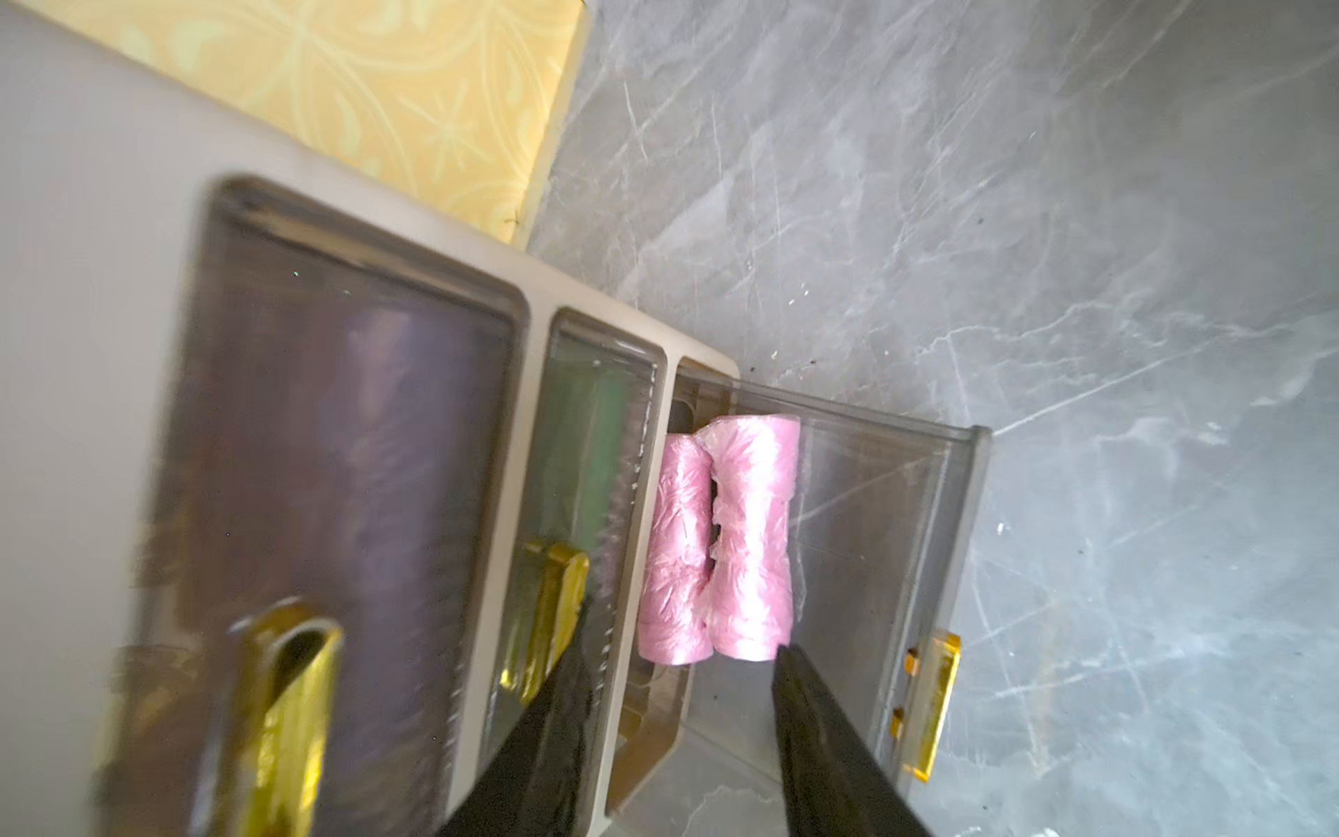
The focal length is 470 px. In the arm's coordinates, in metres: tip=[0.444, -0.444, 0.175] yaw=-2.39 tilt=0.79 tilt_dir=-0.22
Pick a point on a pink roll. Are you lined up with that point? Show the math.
Pink roll: pixel (750, 446)
Where the gripper would land, going straight down: (832, 559)
Error right in the image ≈ -0.021 m
Error up in the image ≈ 0.051 m
Image right, in the arm's axes = (cos(yaw), sin(yaw)) = (cos(-2.39), sin(-2.39)) = (-0.731, -0.683)
Image up, in the arm's axes = (-sin(yaw), cos(yaw)) = (0.683, -0.731)
Move = error right × image right + error up × image up = -0.021 × (-0.731, -0.683) + 0.051 × (0.683, -0.731) = (0.050, -0.023) m
Target = tip + move = (0.444, -0.444) + (0.050, -0.023) = (0.494, -0.467) m
Length of the move = √(0.050² + (-0.023)²) = 0.055 m
Lined up (within 0.02 m)? 0.055 ≥ 0.02, so no
